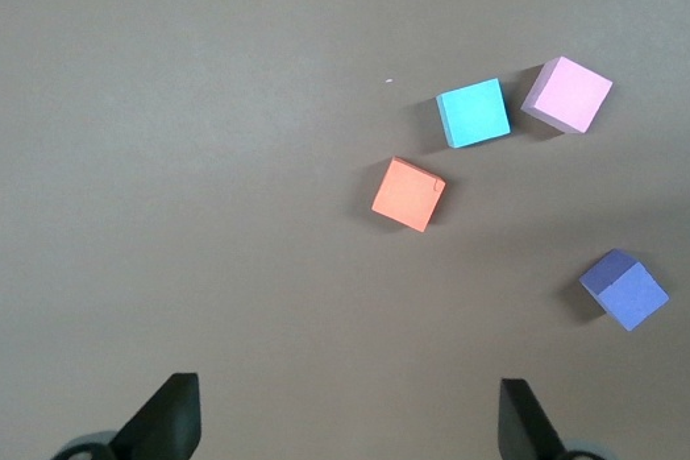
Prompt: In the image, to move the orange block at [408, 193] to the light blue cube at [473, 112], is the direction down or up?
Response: up

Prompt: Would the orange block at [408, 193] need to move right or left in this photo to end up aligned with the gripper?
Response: left

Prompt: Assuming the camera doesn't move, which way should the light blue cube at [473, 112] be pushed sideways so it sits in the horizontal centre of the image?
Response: left

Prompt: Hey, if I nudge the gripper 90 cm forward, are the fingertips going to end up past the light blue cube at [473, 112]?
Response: yes

